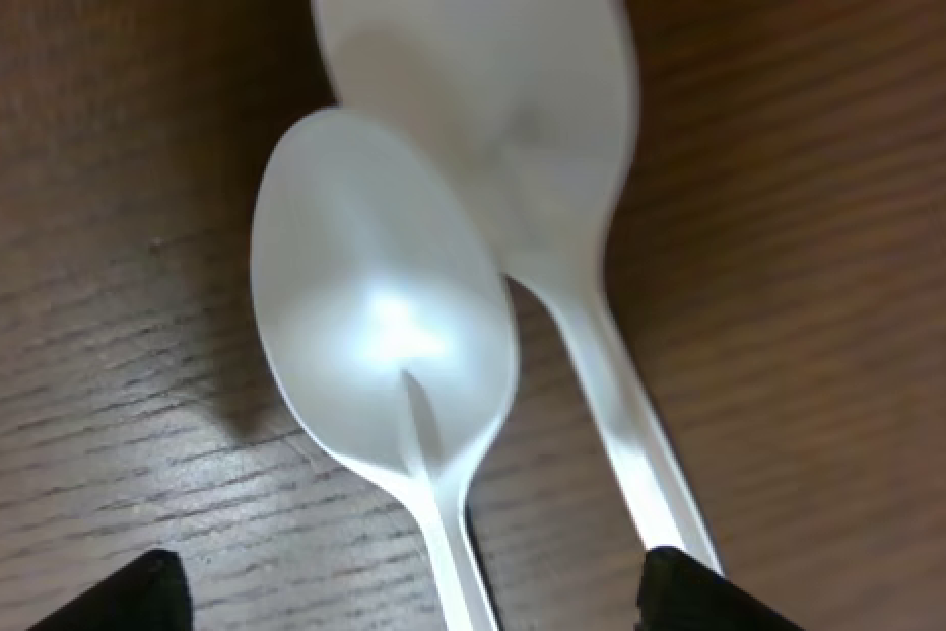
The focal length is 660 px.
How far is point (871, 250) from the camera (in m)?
0.108
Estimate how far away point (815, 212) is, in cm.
10.5
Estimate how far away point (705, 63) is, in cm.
9.7
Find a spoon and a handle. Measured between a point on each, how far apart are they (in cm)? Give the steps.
Spoon: pixel (382, 307), depth ≈ 9.9 cm
Handle: pixel (666, 520), depth ≈ 12.6 cm
Difference across the image ≈ 6.6 cm
Depth difference = 12.6 − 9.9 = 2.7 cm
Total distance = √(difference across the image² + depth difference²) = √(6.6² + 2.7²) = 7.1 cm
